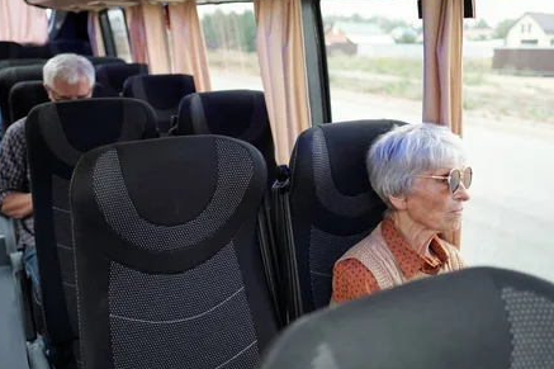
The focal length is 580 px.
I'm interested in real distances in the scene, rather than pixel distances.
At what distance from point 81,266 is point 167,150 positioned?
1.30 feet

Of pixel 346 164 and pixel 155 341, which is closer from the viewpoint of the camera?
pixel 155 341

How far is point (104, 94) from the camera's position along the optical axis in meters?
5.17

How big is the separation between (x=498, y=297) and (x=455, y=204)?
1.06m

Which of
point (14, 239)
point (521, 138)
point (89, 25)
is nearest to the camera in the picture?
point (521, 138)

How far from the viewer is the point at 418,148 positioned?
180 cm

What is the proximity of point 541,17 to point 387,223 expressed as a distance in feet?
3.75

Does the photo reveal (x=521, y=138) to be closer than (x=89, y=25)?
Yes

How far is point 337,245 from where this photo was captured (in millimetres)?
2022

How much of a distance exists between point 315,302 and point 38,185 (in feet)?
3.83

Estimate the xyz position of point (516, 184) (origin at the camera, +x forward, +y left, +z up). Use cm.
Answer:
(253, -105, 0)

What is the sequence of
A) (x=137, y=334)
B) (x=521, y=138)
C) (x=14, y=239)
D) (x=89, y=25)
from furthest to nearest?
(x=89, y=25)
(x=14, y=239)
(x=521, y=138)
(x=137, y=334)

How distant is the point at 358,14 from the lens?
3.37 m

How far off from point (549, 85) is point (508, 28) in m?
0.32

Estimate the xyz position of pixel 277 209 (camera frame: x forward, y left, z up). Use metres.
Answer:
(2.01, 0.00, -0.09)

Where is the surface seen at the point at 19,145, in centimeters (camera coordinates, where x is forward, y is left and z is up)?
(269, 119, 18)

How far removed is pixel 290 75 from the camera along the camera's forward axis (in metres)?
3.67

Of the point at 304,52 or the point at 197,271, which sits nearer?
the point at 197,271

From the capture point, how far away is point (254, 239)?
179 centimetres

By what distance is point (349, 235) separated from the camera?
80.2 inches

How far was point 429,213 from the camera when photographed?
69.8 inches

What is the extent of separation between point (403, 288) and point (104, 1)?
5.31 metres

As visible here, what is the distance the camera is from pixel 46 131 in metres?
2.30
